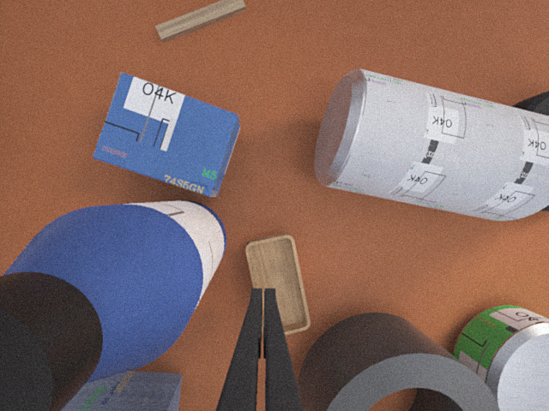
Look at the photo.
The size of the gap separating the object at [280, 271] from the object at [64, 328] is 1.4 cm.
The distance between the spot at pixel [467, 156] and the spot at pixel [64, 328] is 15.6 cm.
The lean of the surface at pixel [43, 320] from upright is 0 deg.
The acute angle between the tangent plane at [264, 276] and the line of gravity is 90 deg.
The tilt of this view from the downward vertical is 5 deg.
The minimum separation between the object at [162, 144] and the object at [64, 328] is 0.8 cm.
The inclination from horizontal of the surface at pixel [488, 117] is 22 deg.
